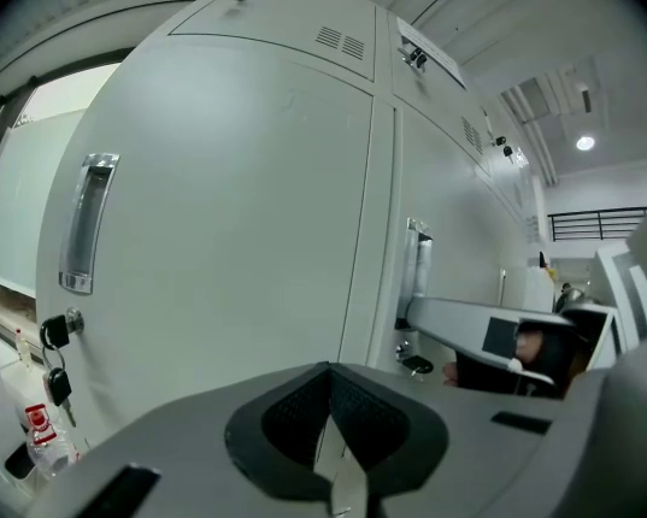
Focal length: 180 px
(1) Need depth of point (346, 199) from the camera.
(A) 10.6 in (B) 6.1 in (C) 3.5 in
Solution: B
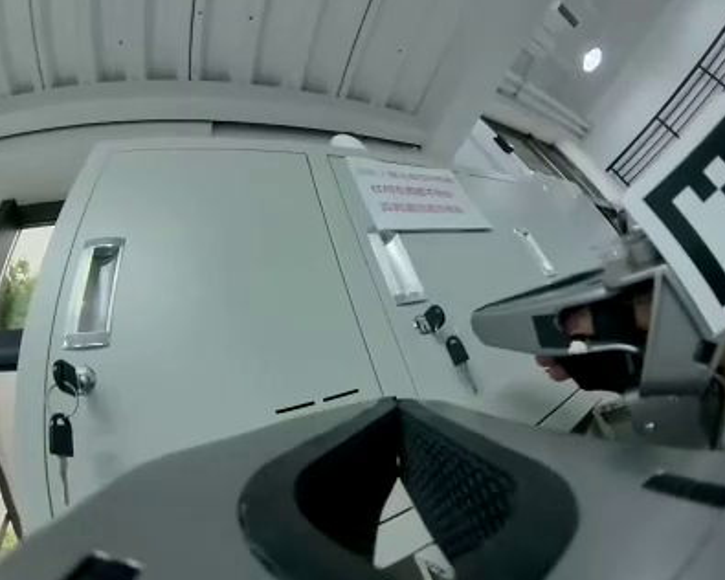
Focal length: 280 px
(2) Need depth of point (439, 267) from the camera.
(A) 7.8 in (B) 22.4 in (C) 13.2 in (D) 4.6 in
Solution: C
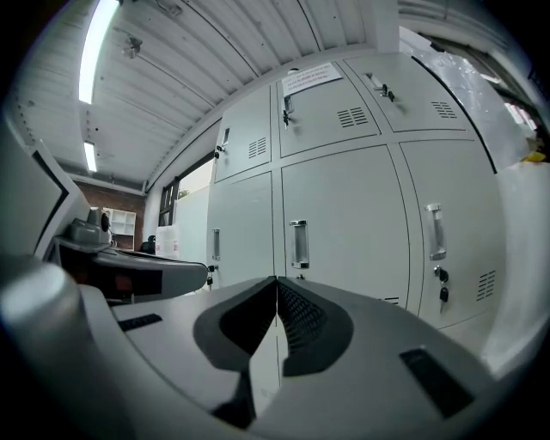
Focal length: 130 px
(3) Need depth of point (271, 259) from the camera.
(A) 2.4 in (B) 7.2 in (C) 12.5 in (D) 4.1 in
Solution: C
